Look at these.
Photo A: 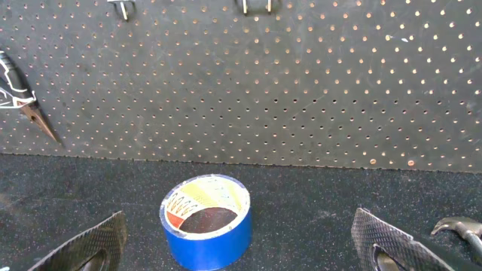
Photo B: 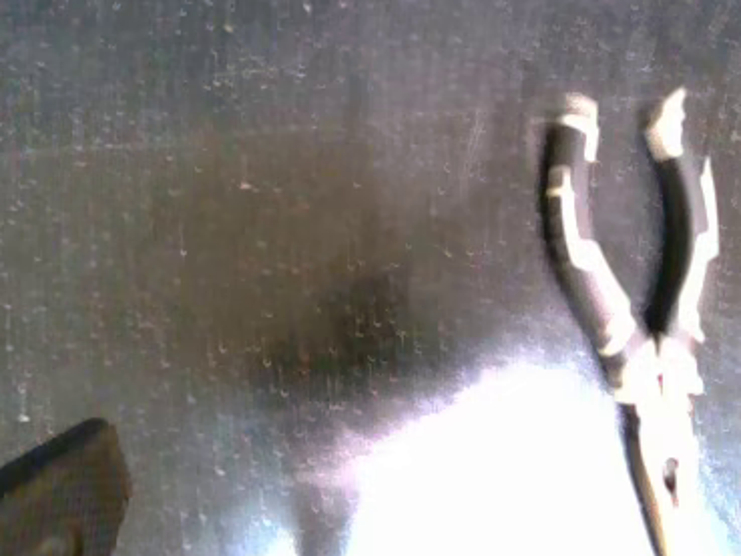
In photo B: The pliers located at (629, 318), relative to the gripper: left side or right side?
Pretty sure it's right.
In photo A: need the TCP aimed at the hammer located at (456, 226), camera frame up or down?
Nudge it down.
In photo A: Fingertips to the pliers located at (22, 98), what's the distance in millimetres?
445 millimetres, roughly.
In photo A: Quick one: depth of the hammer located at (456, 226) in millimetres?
255 millimetres from the camera.
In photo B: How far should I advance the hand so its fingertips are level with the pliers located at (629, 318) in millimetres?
123 millimetres more.
